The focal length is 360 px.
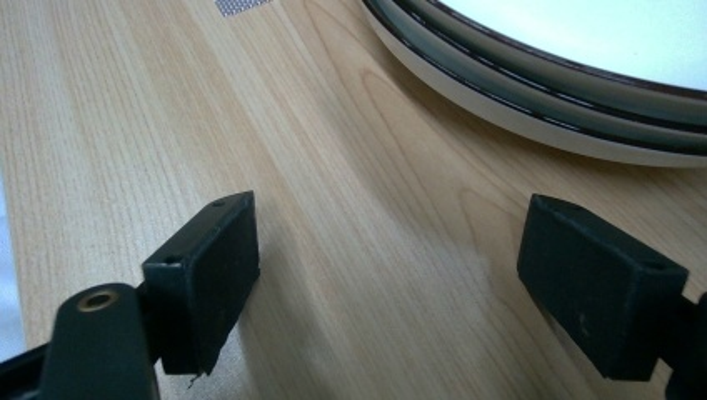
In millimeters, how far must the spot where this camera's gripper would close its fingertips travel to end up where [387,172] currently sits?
16

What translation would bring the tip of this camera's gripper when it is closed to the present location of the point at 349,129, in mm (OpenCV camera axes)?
(-10, -31, 13)

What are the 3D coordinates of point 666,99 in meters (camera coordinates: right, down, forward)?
(0.063, -0.020, 0.072)

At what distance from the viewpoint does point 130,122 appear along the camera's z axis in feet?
0.416

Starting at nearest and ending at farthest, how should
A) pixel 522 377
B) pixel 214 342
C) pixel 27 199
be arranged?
pixel 214 342 → pixel 522 377 → pixel 27 199

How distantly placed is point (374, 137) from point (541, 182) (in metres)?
0.055

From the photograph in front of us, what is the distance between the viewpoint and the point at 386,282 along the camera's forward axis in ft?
0.330

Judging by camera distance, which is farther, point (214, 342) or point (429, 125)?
point (429, 125)

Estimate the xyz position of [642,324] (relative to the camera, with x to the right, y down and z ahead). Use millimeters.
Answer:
(49, 21, 61)

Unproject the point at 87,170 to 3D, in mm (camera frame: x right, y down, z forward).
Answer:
(-87, -9, 118)

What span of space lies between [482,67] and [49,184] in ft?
0.441

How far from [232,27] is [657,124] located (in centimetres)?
14.7

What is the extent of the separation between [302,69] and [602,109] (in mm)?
99

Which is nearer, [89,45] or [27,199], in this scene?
[27,199]

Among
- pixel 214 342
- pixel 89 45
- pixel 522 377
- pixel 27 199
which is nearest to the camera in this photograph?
pixel 214 342

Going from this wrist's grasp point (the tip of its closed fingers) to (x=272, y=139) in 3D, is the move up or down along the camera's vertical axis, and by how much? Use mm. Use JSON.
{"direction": "up", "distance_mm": 27}

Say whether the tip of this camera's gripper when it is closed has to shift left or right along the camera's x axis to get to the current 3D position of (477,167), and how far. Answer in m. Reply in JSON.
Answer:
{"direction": "right", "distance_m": 0.032}

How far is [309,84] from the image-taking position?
5.29 inches

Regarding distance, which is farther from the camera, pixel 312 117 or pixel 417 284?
pixel 312 117

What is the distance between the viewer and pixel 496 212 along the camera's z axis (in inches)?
4.33

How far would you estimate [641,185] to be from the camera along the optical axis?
0.374 ft

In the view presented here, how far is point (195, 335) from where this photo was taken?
0.062 metres

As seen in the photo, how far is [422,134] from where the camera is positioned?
0.124 metres

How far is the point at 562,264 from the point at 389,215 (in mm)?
49

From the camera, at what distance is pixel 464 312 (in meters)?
0.097

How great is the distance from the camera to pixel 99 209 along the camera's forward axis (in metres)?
0.111

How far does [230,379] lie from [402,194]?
0.069 m
